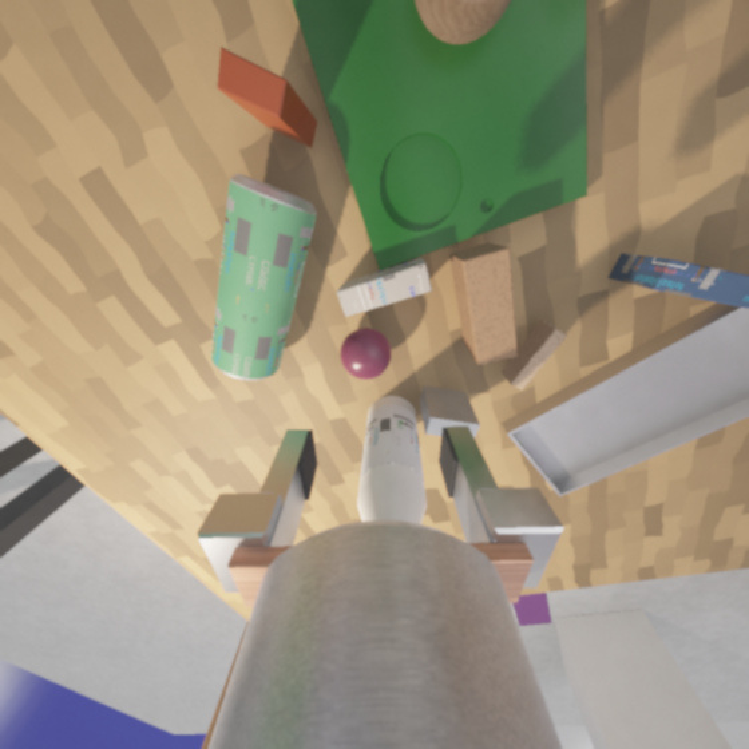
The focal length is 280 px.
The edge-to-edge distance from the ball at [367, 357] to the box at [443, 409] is 4.6cm.
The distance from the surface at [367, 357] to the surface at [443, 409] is 8.0cm.
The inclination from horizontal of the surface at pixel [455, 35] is 90°.
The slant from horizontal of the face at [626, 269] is 90°.
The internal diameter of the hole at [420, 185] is 5.4cm.
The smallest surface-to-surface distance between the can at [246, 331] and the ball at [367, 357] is 4.4cm.
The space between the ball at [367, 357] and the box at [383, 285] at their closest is 1.6cm.
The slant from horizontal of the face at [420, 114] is 0°.
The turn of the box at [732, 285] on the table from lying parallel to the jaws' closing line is 11°.
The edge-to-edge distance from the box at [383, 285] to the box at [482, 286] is 2.0cm.
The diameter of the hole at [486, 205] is 0.9cm.
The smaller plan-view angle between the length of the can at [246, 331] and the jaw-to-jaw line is 68°.
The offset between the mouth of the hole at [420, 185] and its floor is 0.4cm.
